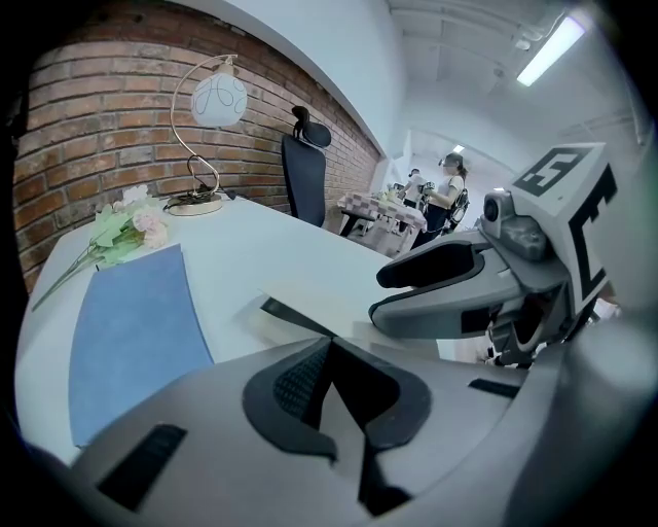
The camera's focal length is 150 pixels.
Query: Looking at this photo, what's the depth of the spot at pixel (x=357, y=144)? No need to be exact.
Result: about 5 ft
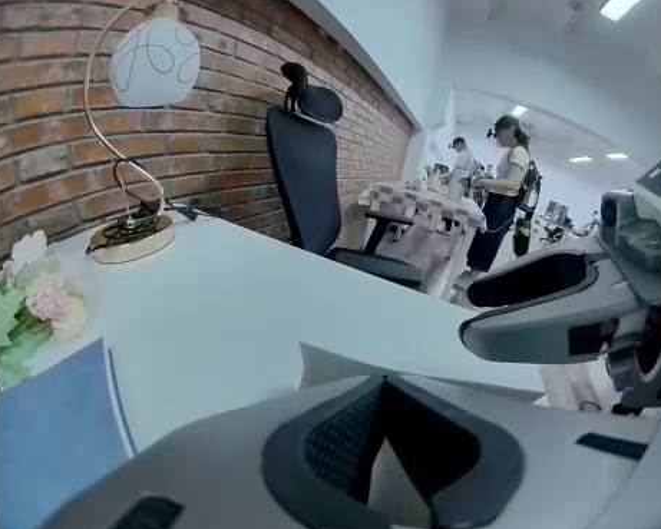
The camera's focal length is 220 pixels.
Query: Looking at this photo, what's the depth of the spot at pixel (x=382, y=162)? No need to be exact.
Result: about 6 ft
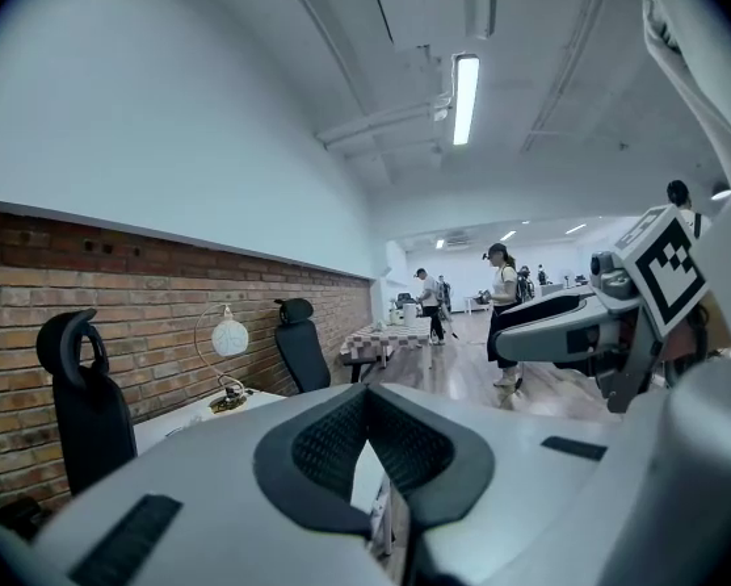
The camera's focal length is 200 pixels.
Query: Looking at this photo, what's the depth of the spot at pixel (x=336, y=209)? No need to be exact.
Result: about 6 ft
